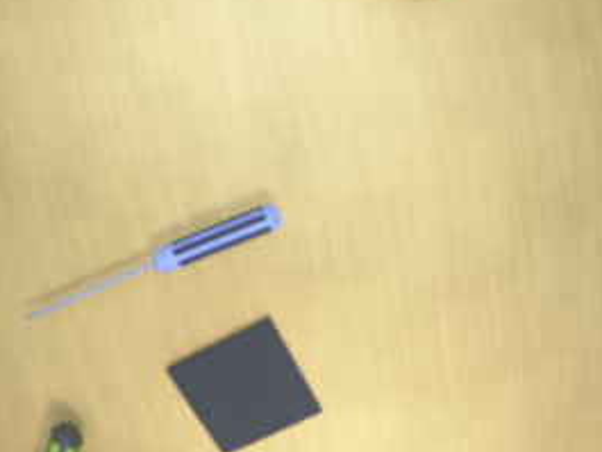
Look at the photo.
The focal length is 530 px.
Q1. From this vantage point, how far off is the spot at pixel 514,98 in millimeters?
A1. About 211 mm.

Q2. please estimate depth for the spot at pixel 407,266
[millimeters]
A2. About 220 mm.

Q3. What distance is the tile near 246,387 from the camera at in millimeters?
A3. About 222 mm.

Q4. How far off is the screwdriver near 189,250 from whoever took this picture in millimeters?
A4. About 201 mm.

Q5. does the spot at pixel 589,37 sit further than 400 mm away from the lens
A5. No.

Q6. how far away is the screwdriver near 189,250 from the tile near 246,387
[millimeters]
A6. About 67 mm.

